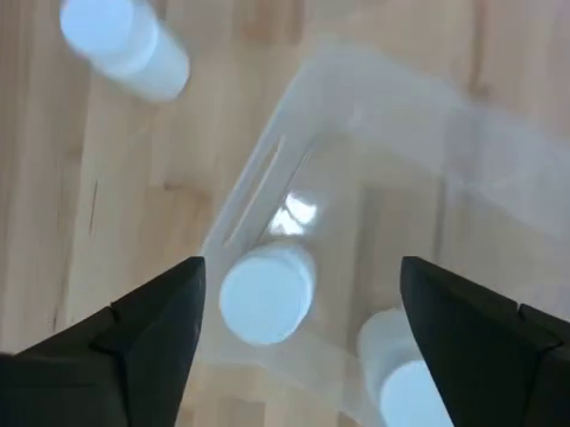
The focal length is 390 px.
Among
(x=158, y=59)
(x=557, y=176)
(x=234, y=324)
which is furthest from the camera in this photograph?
(x=557, y=176)

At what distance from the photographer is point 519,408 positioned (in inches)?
2.58

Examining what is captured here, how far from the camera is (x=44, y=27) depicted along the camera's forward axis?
25.1cm

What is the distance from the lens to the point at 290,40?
23.6cm

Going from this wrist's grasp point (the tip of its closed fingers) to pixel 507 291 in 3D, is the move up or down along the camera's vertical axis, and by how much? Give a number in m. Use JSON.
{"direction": "down", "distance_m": 0.027}

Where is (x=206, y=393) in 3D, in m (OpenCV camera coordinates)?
(-0.050, 0.114, 0.243)

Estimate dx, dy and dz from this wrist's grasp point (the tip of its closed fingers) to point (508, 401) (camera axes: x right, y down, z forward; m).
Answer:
(0.031, 0.015, -0.042)

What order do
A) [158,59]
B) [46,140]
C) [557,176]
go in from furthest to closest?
1. [46,140]
2. [557,176]
3. [158,59]

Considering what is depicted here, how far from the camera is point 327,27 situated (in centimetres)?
23.4

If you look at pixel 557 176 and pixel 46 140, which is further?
pixel 46 140

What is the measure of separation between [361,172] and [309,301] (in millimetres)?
97

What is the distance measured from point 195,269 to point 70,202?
0.645 feet

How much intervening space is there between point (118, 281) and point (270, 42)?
7.04 inches

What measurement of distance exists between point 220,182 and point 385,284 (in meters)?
0.12

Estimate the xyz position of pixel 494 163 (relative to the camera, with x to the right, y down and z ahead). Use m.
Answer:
(0.122, -0.029, 0.227)

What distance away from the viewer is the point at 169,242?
0.794ft

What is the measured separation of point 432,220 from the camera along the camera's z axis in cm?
22.7

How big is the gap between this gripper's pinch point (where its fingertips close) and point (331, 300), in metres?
0.13

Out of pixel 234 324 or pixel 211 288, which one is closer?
pixel 234 324

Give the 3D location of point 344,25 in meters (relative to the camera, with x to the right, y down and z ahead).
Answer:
(0.036, -0.113, 0.233)

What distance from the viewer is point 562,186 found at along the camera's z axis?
0.22 m

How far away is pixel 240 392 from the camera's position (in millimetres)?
239

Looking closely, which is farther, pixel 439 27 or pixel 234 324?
pixel 439 27

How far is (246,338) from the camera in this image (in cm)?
16.2

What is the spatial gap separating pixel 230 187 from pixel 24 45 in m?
0.17

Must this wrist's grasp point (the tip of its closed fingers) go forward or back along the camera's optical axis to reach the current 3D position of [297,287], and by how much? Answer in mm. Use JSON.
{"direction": "forward", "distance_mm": 49}

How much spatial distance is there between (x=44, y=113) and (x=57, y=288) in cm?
11.7
